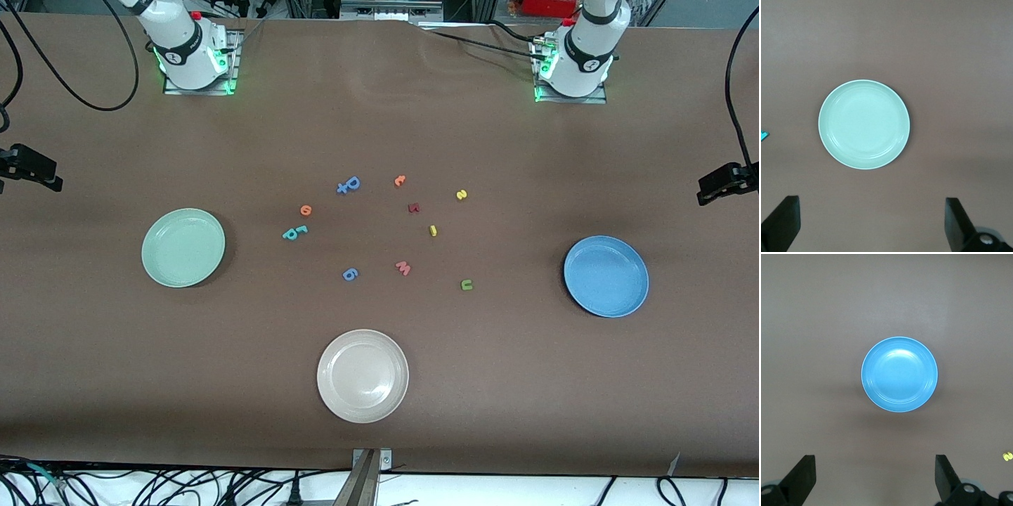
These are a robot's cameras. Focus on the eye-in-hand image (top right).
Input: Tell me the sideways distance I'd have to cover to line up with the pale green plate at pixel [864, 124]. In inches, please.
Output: left by 1.8
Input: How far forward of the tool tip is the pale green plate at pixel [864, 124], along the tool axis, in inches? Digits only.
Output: 15.4
